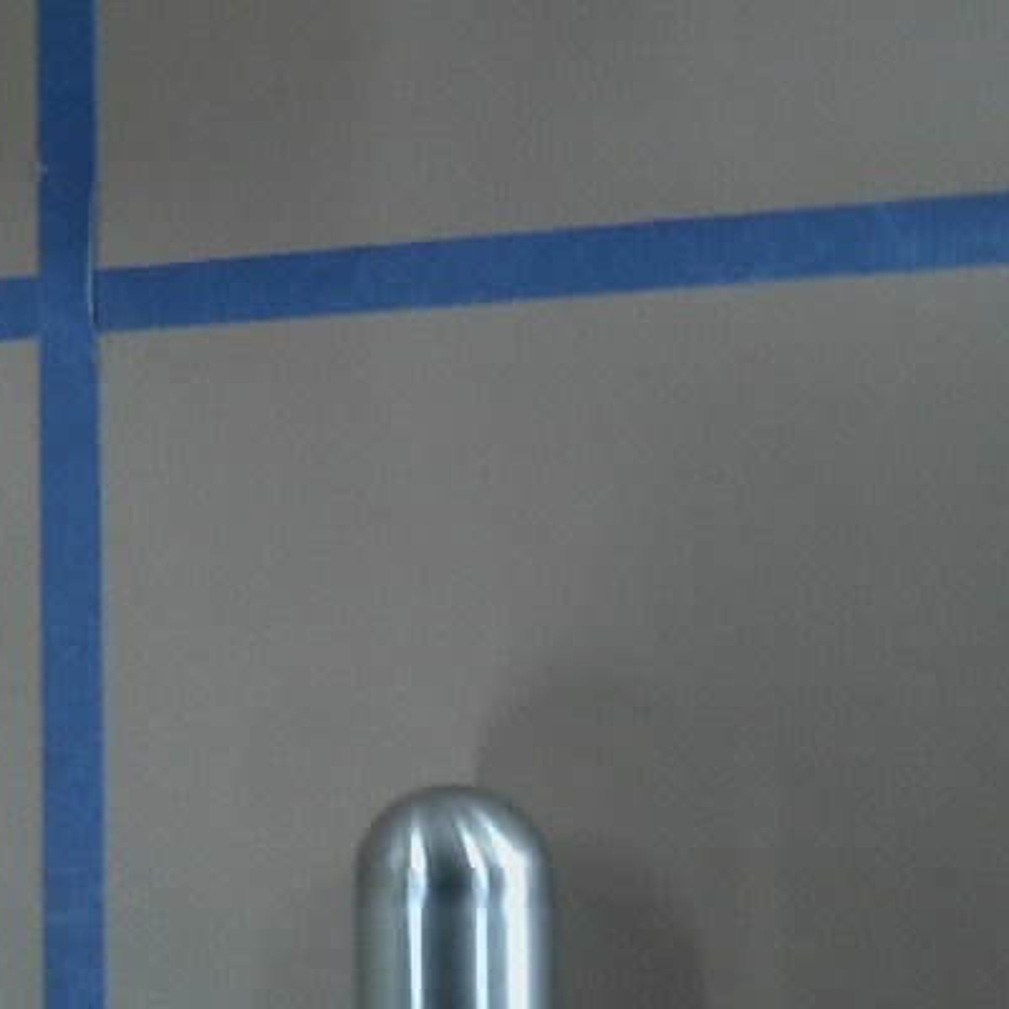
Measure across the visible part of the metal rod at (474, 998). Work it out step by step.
True span ≈ 2.4 cm
Endpoints: (359, 1000), (551, 998)
Apparent span = √((551 - 359)² + (1000 - 998)²) = 192 px
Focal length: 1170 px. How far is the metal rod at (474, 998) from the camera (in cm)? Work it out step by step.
Distance from the camera = focal length · true span / apparent span = 1170 · 2.4 / 192 = 14.6 cm
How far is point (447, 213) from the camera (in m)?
0.168
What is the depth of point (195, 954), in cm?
17.1
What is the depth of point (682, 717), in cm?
15.9
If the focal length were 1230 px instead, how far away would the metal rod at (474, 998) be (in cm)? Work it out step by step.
Distance from the camera = focal length · true span / apparent span = 1230 · 2.4 / 192 = 15.4 cm
